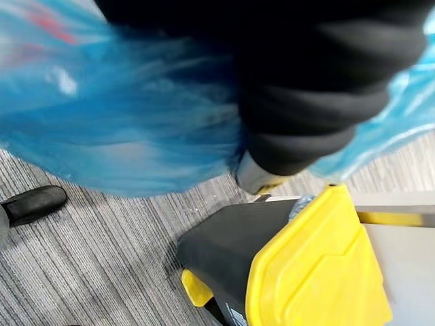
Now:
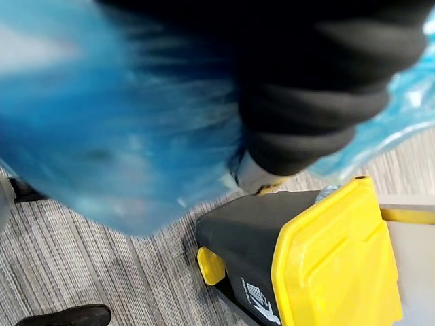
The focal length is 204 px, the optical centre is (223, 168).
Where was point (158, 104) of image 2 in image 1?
moved
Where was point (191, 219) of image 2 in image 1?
[171, 240]
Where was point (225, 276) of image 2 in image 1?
[212, 297]
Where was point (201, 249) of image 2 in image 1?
[185, 271]
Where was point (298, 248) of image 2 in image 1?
[272, 280]
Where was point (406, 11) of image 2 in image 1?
on the gripper
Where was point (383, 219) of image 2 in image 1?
[362, 222]
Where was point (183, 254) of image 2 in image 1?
[166, 279]
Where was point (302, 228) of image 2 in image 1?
[275, 254]
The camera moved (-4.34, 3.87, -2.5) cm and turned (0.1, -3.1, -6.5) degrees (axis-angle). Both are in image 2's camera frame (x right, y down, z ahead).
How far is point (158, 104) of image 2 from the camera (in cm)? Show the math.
In image 1: it moved, so can't triangulate
Depth by eye ≈ 7.2 cm
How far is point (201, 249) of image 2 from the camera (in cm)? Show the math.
In image 1: (185, 271)
Lens distortion: small
Corrected for the turn = (185, 271) rotated by (-0.1, 3.1, 6.5) degrees = (185, 266)
Disparity in y = 266 - 249 = 17 px
Pixels from centre = 266 - 168 = 98 px
Depth = (focal length · move down - pixels from centre · move ahead) / disparity = (204 · 3.87 - 98 · (-2.5)) / 17 = (789.48 - (-245)) / 17 = 1034.48 / 17 = 60.9 cm
